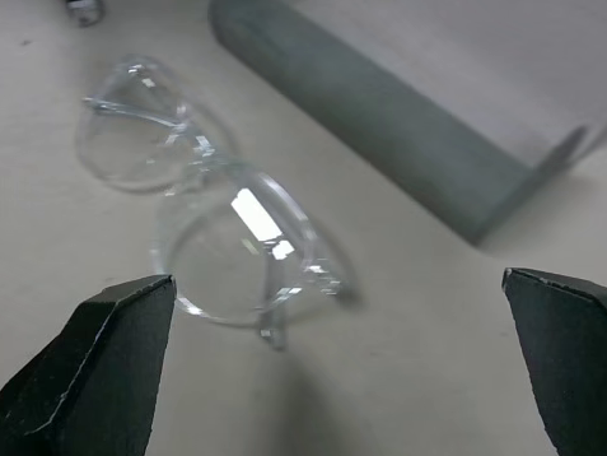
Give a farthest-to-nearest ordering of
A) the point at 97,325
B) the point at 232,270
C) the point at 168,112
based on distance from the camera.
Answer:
the point at 168,112 → the point at 232,270 → the point at 97,325

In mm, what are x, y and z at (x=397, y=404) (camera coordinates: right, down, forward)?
(25, 47, 134)

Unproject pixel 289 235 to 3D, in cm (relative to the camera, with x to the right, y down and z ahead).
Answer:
(-0.5, 0.2, 16.4)

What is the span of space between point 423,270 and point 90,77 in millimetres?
146

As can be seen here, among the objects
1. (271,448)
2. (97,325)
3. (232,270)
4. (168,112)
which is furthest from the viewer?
(168,112)

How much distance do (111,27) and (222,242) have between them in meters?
0.121

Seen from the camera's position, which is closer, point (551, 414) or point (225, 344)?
point (551, 414)

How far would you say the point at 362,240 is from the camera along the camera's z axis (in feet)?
0.547

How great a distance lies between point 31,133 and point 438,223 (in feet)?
0.482

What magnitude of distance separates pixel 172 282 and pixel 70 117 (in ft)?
0.373

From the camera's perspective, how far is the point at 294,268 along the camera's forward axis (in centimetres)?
15.7

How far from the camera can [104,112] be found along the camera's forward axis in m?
0.185

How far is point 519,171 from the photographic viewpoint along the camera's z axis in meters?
0.157

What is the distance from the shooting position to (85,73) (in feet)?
0.644

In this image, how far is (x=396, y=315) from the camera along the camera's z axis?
0.495 ft

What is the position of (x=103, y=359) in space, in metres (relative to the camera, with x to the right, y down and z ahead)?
(-0.027, 0.018, 0.066)

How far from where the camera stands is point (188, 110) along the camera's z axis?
0.192 meters

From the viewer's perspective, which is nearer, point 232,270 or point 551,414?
point 551,414

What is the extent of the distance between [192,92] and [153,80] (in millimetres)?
16

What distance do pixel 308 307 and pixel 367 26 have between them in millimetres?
148

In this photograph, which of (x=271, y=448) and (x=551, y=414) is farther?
(x=271, y=448)

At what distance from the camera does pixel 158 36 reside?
8.53 inches

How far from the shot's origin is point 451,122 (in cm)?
16.7
